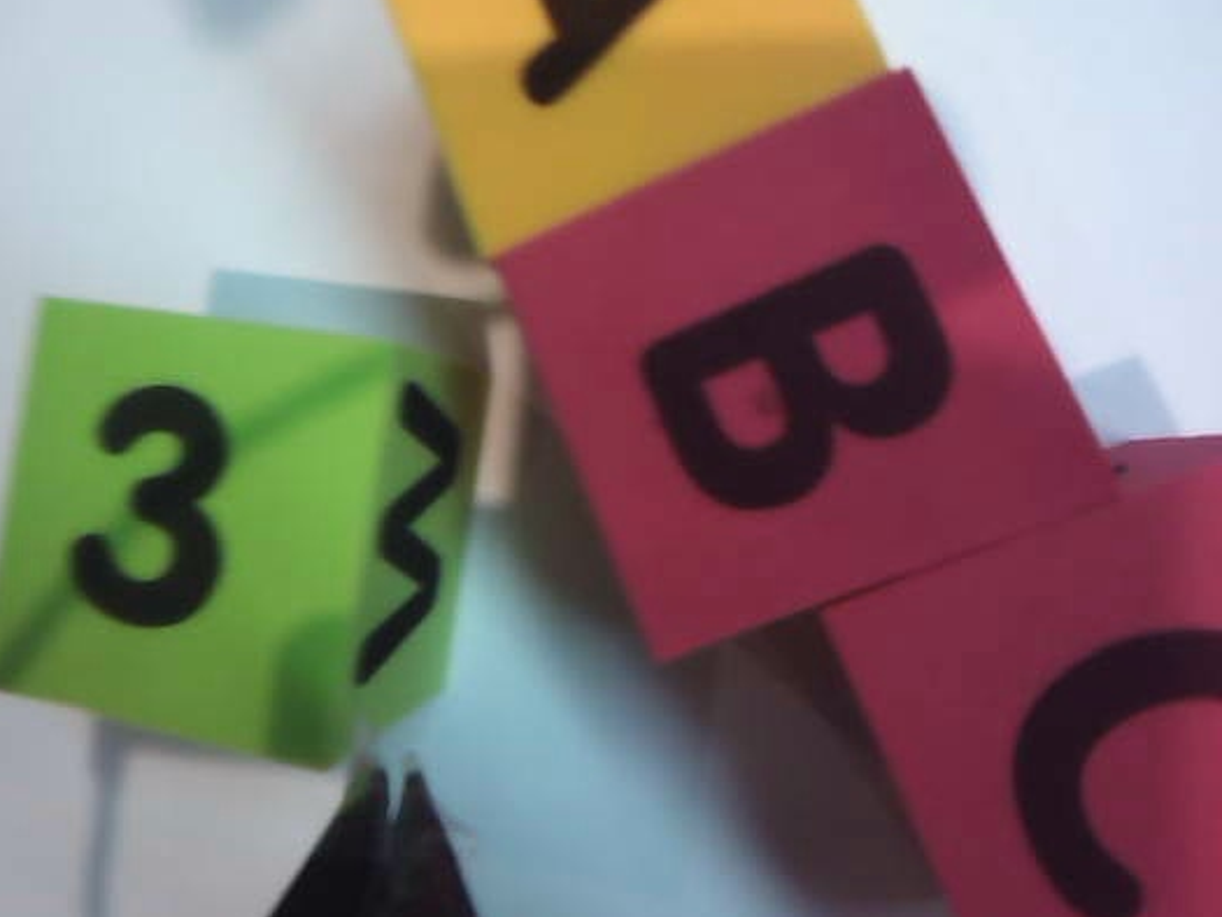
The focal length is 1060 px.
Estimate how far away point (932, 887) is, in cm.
15.4
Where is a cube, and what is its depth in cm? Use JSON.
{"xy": [231, 552], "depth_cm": 13.0}
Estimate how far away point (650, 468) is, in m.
0.119
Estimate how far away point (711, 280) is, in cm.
11.9
